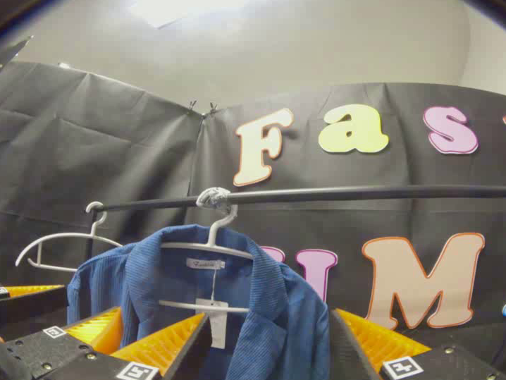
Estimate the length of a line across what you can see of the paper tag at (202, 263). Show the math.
Actual size ≈ 5.2 cm
Endpoints: (186, 263), (224, 265)
Size in pixels = √((224 − 186)² + (265 − 263)²) = 38 px
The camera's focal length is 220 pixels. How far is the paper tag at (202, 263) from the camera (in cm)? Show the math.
Depth = focal length × actual size ÷ size in pixels = 220 × 5.2 ÷ 38 = 30.1 cm
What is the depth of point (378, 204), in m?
0.56
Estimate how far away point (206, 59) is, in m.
0.99
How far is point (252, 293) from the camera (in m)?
0.27
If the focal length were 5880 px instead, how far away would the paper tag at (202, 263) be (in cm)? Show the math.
Depth = focal length × actual size ÷ size in pixels = 5880 × 5.2 ÷ 38 = 804.6 cm
